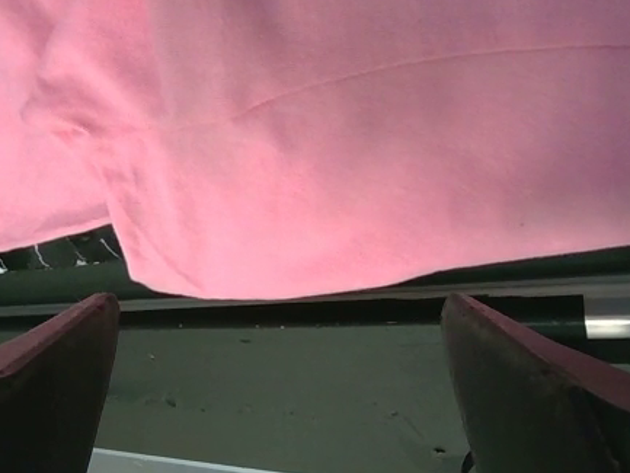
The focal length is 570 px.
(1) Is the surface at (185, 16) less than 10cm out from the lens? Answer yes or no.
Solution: No
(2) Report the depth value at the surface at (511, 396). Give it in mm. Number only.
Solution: 109
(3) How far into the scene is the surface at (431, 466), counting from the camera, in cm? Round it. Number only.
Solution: 28
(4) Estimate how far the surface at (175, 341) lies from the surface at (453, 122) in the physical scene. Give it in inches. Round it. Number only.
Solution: 7
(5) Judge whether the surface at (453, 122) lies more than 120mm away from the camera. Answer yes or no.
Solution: Yes
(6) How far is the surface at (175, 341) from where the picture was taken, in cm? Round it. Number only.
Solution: 28
